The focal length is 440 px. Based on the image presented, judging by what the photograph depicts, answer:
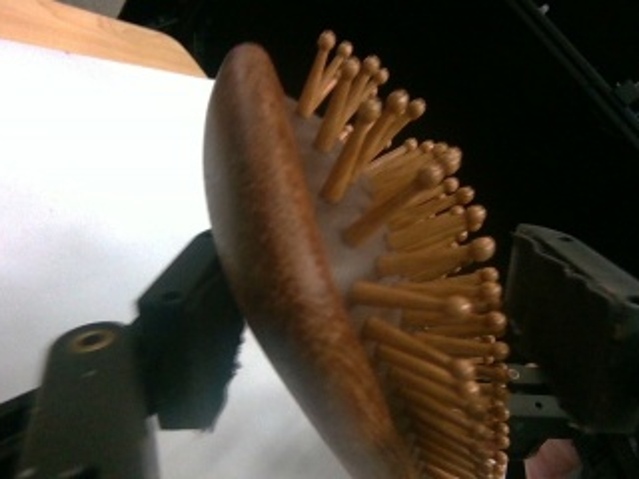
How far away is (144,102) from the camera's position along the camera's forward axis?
0.367m

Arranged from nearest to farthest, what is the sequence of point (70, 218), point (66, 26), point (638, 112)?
point (70, 218) < point (66, 26) < point (638, 112)

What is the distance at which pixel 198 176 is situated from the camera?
1.160 ft

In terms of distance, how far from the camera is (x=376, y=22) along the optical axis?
108.5 cm

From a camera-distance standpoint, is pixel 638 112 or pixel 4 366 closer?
pixel 4 366

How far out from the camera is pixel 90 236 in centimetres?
25.2

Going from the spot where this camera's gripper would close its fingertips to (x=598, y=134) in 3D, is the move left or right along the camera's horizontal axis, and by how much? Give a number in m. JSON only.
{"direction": "right", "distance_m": 0.582}

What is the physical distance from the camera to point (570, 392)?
0.085 metres

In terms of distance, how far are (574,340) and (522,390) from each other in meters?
0.117

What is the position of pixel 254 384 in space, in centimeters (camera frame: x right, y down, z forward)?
(-3.9, 8.7, 26.3)

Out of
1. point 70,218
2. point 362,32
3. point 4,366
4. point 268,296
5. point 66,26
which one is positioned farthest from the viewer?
point 362,32

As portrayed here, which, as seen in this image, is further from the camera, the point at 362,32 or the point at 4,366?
the point at 362,32

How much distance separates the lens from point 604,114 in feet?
2.882

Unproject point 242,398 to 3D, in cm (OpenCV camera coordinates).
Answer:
(-4.4, 9.1, 25.1)

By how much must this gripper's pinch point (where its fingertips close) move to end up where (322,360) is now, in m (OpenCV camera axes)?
(-0.015, 0.011, -0.047)

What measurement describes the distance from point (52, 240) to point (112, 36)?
288 mm

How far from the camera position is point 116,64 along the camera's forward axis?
1.231ft

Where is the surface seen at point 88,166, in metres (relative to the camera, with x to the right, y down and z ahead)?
(-0.147, -0.047, 0.283)

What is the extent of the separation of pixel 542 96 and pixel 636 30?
8.23 inches

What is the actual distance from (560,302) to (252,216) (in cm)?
6.5

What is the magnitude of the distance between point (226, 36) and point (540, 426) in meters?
1.369

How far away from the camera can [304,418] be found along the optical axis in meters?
0.272

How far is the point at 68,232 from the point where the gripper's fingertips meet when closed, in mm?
201

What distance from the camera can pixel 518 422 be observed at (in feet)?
0.597

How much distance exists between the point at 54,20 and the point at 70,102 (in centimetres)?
13.6

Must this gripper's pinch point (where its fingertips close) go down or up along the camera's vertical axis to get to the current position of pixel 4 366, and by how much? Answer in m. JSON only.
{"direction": "down", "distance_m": 0.045}
